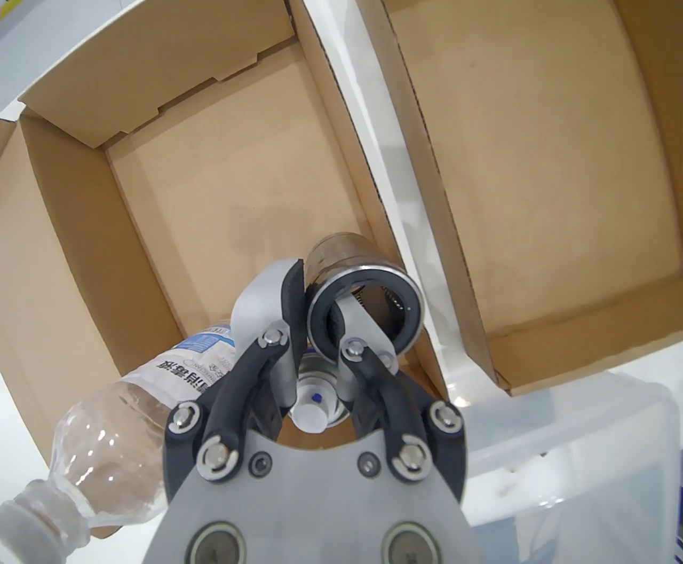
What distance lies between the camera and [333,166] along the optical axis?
0.206 m

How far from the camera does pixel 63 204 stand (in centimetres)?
18.4

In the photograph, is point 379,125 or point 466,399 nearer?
point 379,125

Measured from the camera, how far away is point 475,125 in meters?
0.190

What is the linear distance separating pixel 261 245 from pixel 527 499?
13.98 inches

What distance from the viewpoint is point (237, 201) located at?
0.718ft

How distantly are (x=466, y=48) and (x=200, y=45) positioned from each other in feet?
0.651

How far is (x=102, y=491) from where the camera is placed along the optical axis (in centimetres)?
8.8

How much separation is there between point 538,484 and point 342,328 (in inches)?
11.44

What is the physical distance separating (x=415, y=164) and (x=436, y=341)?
0.145 meters

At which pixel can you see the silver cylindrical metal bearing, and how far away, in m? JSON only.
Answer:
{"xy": [352, 256], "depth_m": 0.124}

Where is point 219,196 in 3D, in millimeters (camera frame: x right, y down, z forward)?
(-90, -77, 220)

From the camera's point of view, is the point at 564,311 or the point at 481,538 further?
the point at 481,538

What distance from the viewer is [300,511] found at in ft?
0.168

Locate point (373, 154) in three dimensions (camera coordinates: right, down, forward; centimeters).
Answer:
(4.1, -10.5, 20.5)

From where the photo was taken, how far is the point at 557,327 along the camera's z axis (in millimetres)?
196

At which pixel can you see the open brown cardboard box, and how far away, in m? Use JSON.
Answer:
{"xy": [240, 176], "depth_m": 0.215}

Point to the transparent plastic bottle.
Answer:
(122, 421)

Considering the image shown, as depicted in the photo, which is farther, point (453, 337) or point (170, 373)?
point (453, 337)

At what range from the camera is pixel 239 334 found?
10.3 cm
